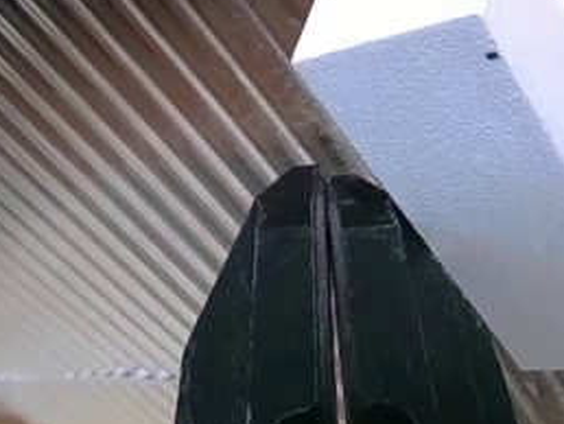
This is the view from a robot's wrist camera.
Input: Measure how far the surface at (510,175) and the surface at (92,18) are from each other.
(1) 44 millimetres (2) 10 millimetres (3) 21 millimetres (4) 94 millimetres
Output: 4
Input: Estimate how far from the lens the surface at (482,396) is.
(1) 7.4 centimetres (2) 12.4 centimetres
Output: 1
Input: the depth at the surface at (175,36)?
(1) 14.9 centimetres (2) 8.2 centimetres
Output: 1
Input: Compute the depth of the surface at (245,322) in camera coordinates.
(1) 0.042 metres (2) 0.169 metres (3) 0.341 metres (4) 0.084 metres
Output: 4
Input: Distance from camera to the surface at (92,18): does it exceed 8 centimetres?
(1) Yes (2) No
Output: 1
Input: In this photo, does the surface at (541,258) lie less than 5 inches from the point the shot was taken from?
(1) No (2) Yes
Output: 2
